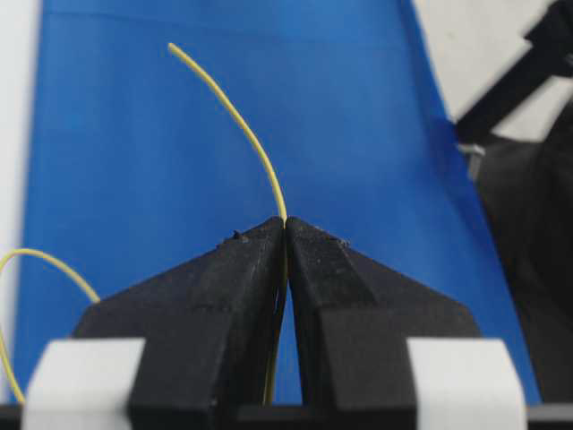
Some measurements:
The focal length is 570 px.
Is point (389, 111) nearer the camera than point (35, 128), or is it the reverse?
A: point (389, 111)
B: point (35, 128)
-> B
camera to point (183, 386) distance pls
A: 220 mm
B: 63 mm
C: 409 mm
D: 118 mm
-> B
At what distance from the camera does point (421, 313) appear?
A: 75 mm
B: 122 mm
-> A
